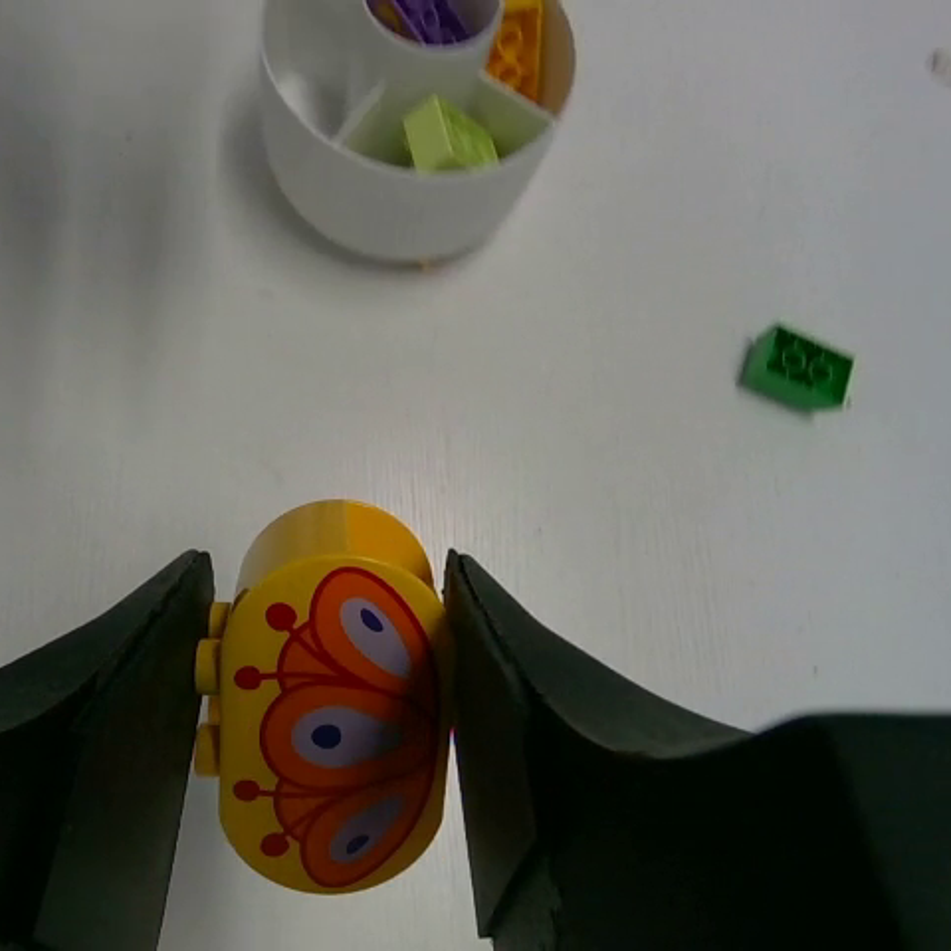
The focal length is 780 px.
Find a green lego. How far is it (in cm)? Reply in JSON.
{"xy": [795, 371], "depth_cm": 41.6}
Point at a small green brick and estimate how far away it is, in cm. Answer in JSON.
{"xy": [444, 139], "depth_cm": 33.7}
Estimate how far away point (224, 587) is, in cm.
37.4
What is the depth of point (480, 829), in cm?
10.3
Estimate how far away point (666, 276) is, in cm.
44.5
